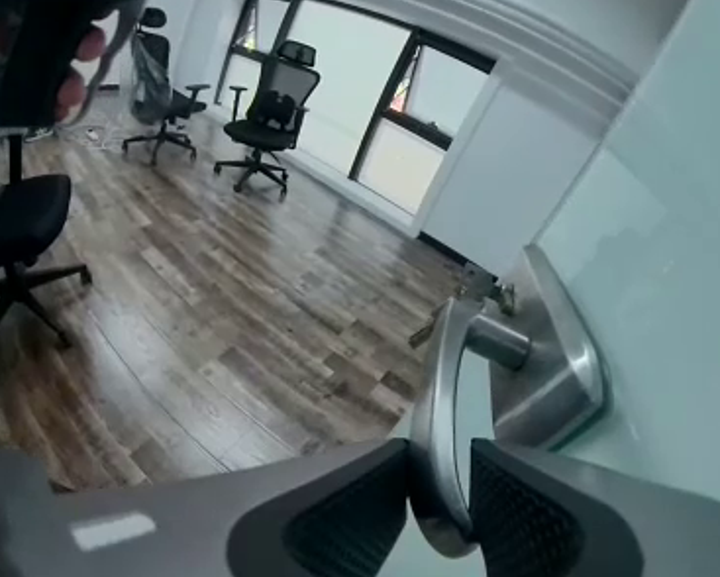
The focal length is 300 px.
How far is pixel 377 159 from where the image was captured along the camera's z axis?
267.2 cm

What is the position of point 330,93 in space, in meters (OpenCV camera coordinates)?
(-0.362, -1.881, 2.644)

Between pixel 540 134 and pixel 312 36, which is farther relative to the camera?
pixel 312 36

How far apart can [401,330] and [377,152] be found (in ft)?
5.959

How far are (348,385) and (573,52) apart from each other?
239.9cm

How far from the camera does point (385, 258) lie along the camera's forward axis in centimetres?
215.8

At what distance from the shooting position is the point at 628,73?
1.057 m

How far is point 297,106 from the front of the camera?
2167mm

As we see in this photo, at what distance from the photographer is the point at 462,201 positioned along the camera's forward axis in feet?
7.312

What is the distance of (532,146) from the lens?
178.2 cm

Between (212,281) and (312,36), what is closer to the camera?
(212,281)

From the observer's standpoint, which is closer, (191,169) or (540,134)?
(540,134)

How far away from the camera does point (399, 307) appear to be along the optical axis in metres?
1.792

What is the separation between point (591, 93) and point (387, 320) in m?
2.104

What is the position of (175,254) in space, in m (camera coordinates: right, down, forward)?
(-1.001, -0.182, 1.553)

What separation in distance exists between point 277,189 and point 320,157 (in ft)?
2.580

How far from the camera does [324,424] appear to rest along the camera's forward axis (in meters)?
1.118

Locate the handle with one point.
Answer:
(446, 385)
